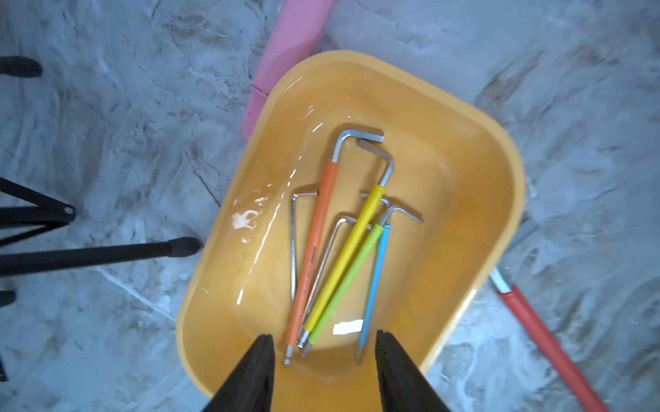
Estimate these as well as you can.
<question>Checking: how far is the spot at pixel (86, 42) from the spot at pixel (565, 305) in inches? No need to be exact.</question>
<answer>19</answer>
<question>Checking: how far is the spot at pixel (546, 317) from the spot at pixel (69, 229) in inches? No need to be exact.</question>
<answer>19</answer>
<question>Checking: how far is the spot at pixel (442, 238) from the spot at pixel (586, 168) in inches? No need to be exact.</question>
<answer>5</answer>
